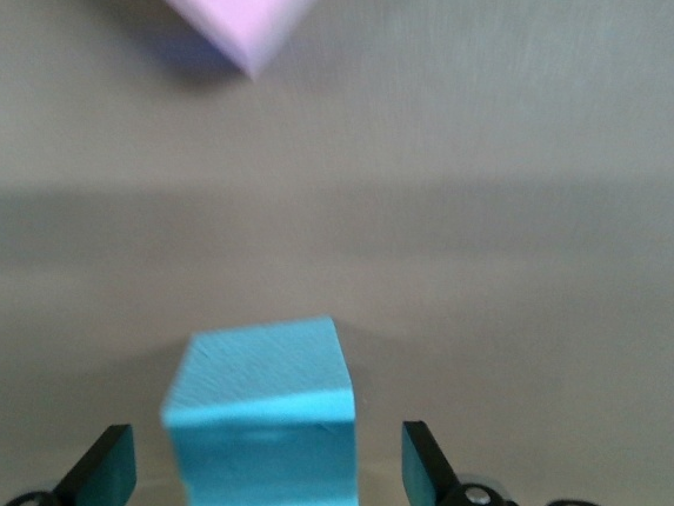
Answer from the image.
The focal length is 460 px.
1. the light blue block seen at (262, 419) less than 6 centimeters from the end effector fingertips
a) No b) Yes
b) Yes
